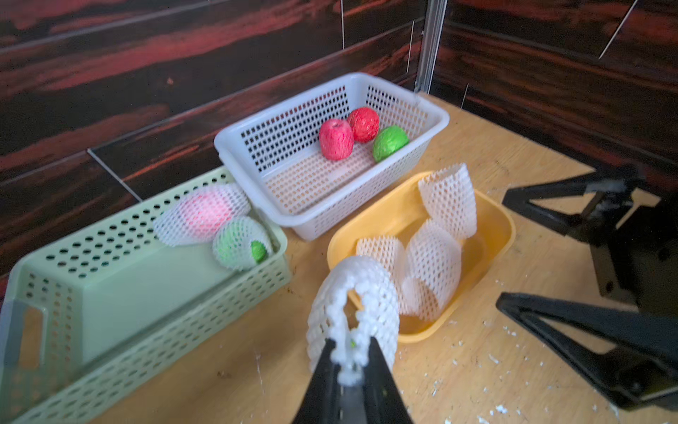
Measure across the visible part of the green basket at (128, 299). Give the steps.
Physical span ~ 21.5 cm
Edges: (76, 232), (168, 366)
Apparent span = sqrt((168 - 76)**2 + (366 - 232)**2) = 163 px
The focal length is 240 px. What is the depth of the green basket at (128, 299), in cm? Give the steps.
Depth = focal length * physical span / apparent span = 240 * 21.5 / 163 = 31.7 cm
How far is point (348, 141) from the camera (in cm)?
46.8
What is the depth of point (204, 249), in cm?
38.5
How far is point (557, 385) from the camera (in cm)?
26.6
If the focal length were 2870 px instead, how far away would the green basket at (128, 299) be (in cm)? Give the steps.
Depth = focal length * physical span / apparent span = 2870 * 21.5 / 163 = 378.6 cm
